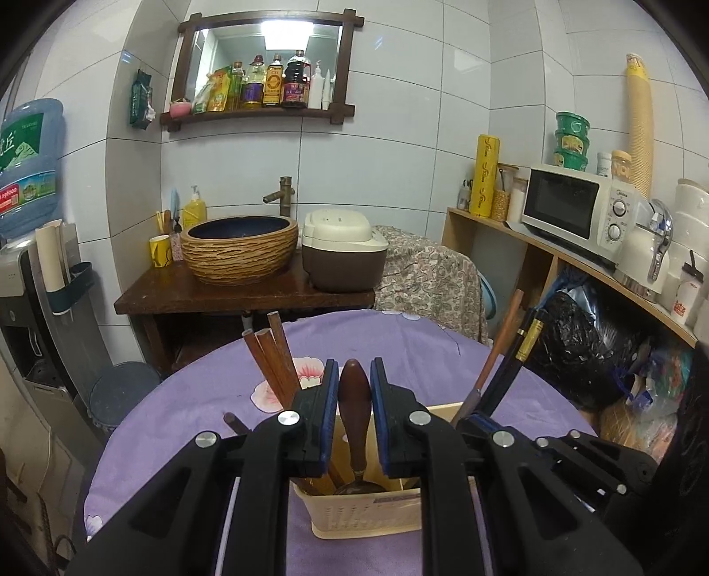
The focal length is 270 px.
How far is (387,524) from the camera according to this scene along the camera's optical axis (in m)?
0.19

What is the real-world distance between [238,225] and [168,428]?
781mm

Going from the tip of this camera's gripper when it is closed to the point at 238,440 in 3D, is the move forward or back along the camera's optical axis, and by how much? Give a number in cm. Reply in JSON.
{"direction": "back", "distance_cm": 5.7}

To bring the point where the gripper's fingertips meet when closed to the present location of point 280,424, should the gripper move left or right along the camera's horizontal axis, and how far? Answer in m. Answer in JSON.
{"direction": "left", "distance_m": 0.023}

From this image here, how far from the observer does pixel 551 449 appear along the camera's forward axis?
0.10 meters

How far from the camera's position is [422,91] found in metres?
0.92

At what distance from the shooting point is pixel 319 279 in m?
0.71

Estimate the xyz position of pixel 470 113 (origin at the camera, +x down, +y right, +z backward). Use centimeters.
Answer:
(-88.6, 55.8, -99.9)

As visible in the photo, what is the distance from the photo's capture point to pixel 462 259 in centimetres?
81.1

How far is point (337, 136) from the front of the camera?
3.121 ft

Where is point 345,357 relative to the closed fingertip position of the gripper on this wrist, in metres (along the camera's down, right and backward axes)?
(0.071, -0.016, -0.342)

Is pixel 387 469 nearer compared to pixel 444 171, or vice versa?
pixel 387 469

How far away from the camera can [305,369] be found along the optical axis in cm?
44.0

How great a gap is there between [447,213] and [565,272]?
2.225ft

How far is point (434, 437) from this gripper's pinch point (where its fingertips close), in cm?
6.7

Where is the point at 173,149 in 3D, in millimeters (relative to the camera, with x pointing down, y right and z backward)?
(-597, -727, -789)

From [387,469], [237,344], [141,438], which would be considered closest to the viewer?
[387,469]

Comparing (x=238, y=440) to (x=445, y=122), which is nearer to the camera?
(x=238, y=440)

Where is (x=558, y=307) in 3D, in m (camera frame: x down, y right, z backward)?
(0.028, 0.569, -0.605)

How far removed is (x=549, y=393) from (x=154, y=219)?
132.7cm

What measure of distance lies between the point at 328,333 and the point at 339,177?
0.76m

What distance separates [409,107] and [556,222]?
2.486 ft

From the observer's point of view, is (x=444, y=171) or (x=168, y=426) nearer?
(x=168, y=426)

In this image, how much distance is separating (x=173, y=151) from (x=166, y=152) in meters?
0.03

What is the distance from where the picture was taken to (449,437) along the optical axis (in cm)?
6.8

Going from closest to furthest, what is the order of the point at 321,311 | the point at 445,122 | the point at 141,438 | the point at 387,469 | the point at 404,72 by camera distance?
the point at 387,469 → the point at 141,438 → the point at 321,311 → the point at 404,72 → the point at 445,122

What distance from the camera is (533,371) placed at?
0.68m
